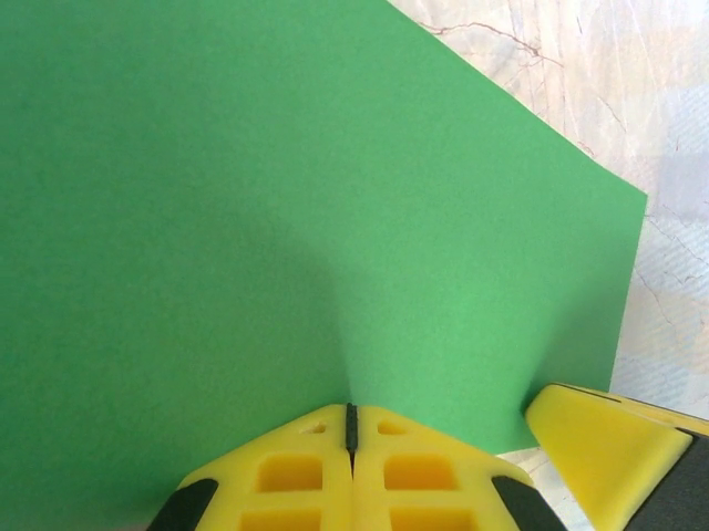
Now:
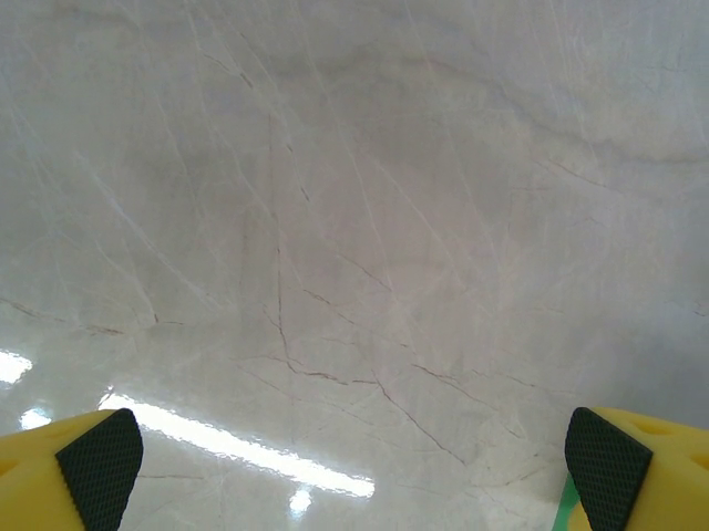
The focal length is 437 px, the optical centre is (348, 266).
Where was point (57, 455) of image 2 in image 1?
on the gripper
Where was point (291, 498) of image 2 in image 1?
out of view
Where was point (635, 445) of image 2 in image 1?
on the gripper
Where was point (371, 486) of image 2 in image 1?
out of view
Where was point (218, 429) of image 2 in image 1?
out of view
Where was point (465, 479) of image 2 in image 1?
out of view
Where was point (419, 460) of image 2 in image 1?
out of view
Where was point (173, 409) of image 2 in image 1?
out of view
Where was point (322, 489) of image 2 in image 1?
out of view
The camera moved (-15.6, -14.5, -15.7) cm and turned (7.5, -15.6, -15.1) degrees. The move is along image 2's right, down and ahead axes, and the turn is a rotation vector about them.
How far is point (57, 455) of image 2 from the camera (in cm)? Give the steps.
In image 1: it moves with the camera, so can't triangulate
Depth ≈ 7.0 cm
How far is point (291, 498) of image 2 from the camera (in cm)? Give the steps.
In image 1: out of view, so can't triangulate
Depth ≈ 16.4 cm
